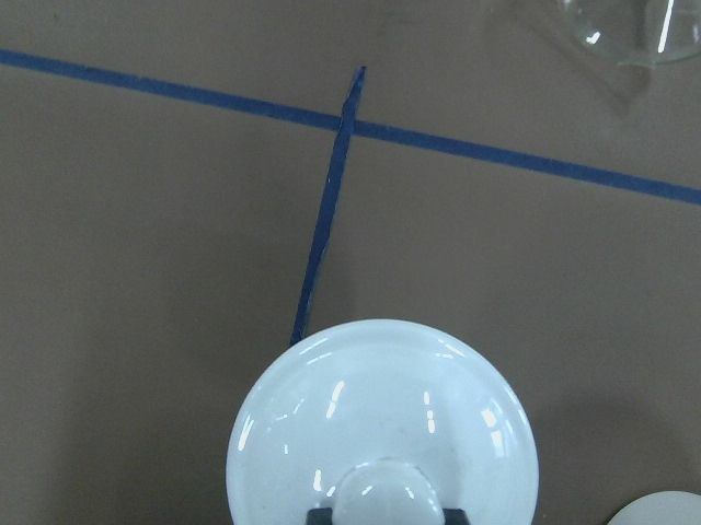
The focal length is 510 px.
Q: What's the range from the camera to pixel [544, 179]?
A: 32.6 cm.
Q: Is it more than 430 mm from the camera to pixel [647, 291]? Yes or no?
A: No.
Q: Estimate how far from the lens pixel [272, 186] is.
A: 32.5 cm.
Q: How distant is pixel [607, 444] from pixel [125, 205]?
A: 33.4 cm.
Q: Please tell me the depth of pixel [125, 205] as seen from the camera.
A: 32.2 cm.
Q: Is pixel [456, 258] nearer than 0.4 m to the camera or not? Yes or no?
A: Yes.
